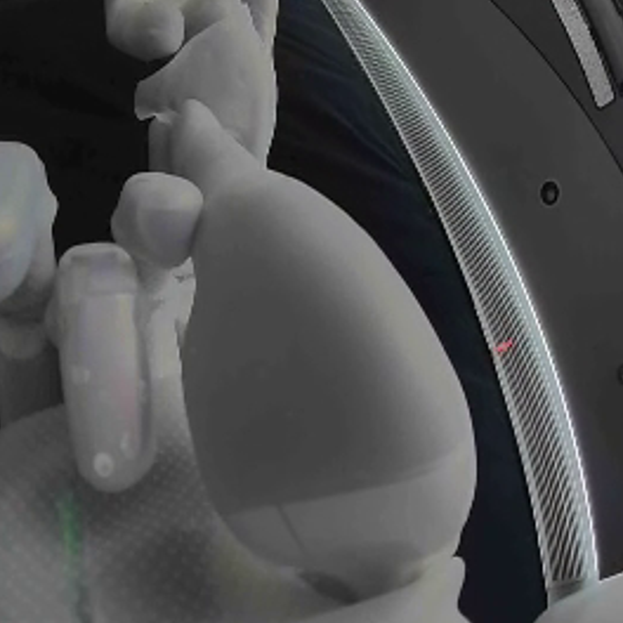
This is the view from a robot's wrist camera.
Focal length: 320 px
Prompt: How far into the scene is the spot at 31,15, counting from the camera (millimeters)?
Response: 492 millimeters

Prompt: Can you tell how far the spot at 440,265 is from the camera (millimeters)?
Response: 1222 millimeters

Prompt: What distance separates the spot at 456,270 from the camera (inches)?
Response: 50 inches

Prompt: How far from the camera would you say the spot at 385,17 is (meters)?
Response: 1.44 meters

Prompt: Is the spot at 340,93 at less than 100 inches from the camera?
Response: yes

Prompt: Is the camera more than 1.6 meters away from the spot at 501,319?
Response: no

